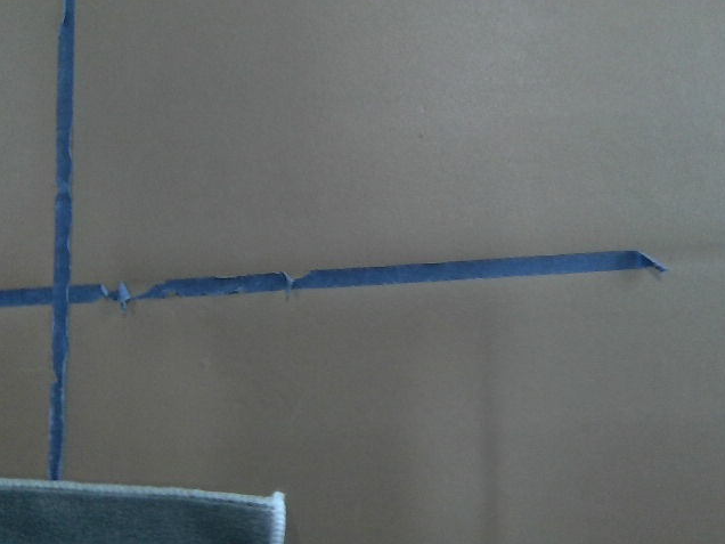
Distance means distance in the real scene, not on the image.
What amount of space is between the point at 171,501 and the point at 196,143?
187 mm

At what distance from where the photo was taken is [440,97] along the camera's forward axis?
0.291 metres

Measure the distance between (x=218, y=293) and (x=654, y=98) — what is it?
0.258m

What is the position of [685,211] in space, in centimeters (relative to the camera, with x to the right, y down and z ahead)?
(16.9, -3.2, 27.4)

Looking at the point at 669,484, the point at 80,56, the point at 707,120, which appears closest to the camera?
the point at 669,484

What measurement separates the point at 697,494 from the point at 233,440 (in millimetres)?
233

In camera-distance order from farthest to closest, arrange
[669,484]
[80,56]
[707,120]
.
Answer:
[80,56]
[707,120]
[669,484]

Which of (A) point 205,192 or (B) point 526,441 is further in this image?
(A) point 205,192

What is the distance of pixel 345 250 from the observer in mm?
284

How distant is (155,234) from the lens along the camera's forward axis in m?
0.294

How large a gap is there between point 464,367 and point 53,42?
1.001 ft

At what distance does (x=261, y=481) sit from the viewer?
0.895ft

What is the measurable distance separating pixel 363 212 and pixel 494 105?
0.093 m

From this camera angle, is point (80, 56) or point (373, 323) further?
point (80, 56)

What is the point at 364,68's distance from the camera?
29.7cm

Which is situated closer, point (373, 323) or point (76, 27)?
point (373, 323)

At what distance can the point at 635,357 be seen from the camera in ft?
0.875

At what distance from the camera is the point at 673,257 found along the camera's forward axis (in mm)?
271

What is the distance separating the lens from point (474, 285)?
277 millimetres

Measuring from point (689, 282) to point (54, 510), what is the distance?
12.29 inches

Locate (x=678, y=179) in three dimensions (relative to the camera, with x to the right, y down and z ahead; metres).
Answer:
(0.167, -0.049, 0.276)

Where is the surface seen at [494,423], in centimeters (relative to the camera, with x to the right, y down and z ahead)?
(6.7, 7.7, 26.8)

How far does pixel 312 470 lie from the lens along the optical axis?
0.891 feet
